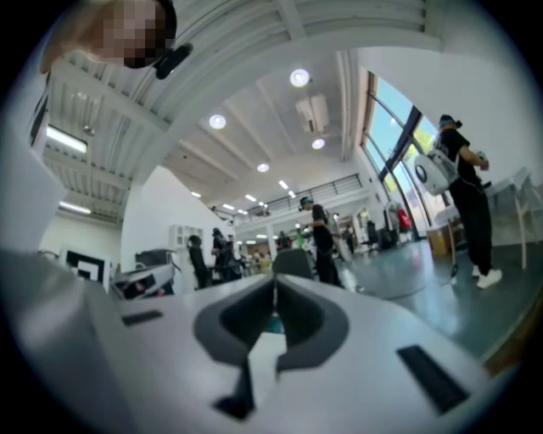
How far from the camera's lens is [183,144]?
461.1 cm

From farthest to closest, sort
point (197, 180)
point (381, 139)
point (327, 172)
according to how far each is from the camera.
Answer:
point (197, 180) → point (327, 172) → point (381, 139)

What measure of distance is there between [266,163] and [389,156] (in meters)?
5.819

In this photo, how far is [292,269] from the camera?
1.257m

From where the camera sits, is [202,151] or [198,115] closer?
[198,115]

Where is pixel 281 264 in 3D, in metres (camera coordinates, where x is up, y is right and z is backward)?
(-0.531, 0.064, -1.260)

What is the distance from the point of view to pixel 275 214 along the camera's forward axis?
6622 mm

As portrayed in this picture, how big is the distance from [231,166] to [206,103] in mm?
6389

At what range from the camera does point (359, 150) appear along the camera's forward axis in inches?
178.20

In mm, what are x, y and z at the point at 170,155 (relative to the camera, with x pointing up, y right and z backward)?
(2804, -5138, -4896)

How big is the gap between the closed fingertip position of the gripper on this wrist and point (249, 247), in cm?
794.3

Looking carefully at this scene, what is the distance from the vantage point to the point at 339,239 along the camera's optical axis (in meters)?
1.547

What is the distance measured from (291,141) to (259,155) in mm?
1906

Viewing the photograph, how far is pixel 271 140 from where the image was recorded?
5.626 m

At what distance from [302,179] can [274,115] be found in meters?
3.213

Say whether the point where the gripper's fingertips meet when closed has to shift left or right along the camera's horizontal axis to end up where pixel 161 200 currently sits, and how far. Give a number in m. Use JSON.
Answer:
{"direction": "left", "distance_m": 3.133}

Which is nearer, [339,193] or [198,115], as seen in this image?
[198,115]

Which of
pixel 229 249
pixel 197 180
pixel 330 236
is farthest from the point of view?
pixel 197 180

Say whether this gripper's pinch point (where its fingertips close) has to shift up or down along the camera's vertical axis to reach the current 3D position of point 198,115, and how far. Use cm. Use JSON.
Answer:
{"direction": "up", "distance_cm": 116.8}

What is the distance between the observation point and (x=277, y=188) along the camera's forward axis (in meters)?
6.823

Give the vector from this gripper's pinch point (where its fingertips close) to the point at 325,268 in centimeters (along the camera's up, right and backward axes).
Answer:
(-66.7, 65.7, -140.3)

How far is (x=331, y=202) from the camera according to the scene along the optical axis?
17.762ft

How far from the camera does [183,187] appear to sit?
3756 mm

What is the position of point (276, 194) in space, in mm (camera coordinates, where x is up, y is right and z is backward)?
(986, 61, -6840)

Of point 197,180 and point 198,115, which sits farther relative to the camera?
point 197,180

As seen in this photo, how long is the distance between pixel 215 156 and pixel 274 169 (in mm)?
3251

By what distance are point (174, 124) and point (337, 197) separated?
5.820 meters
